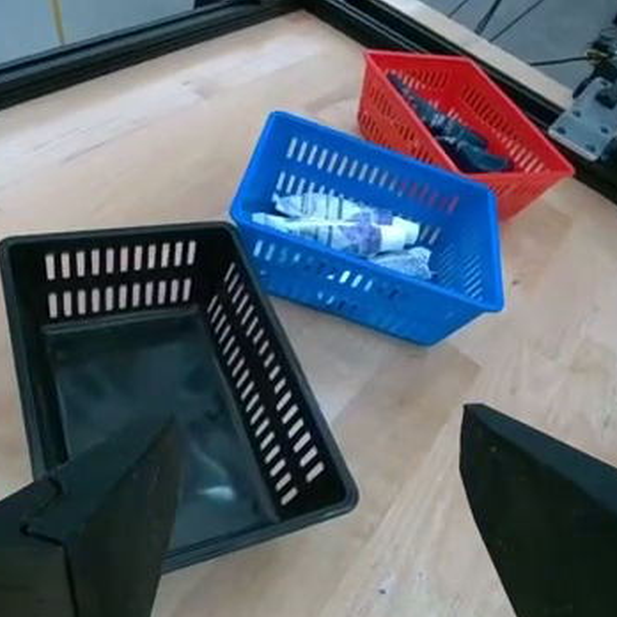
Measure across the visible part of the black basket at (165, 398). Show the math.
Real span ≈ 11.2 cm
Edges: (24, 425), (288, 341)
Span in the image = √((288 − 24)² + (425 − 341)²) = 277 px
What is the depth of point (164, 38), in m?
0.471
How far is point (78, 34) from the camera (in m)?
2.010
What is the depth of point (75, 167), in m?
0.368
